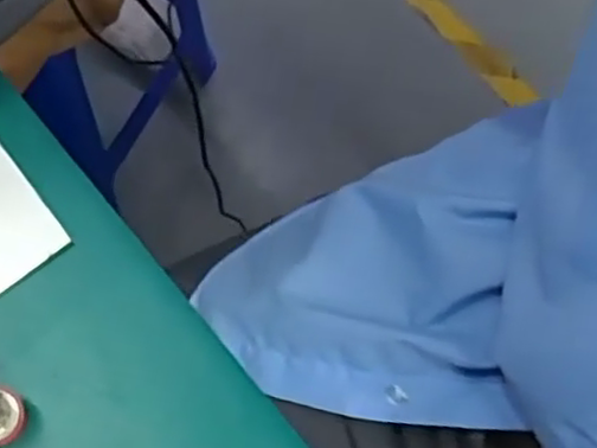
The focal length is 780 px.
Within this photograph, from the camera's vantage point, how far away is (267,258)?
1.554 feet

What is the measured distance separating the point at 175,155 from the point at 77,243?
2.184 feet

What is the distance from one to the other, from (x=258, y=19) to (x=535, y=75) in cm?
44.4

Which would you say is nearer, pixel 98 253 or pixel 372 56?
pixel 98 253

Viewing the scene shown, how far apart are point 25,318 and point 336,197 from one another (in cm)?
21.3

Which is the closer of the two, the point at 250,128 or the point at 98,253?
the point at 98,253

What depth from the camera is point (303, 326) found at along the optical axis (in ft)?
1.422

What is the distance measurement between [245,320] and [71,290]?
0.143 meters

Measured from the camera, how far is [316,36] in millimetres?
1301

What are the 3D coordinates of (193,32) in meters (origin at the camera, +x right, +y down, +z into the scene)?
(-0.145, -0.260, 1.075)

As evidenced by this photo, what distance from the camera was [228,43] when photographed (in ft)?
4.155

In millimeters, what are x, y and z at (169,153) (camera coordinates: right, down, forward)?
(-164, -90, 987)

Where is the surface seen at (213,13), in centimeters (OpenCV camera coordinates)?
(-13.6, -33.0, 124.6)

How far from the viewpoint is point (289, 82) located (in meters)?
1.297

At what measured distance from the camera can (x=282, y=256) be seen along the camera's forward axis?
46.2cm

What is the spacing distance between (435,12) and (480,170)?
33.71 inches

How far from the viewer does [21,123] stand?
1.111 feet

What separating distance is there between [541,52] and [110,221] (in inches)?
43.51

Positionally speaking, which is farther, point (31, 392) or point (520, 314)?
point (520, 314)

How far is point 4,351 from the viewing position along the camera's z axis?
0.314 metres

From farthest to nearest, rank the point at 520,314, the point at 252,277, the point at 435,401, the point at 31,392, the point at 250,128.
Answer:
1. the point at 250,128
2. the point at 252,277
3. the point at 435,401
4. the point at 520,314
5. the point at 31,392

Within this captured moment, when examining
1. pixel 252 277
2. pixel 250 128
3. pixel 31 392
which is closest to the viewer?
pixel 31 392

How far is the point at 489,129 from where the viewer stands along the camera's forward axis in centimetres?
50.5
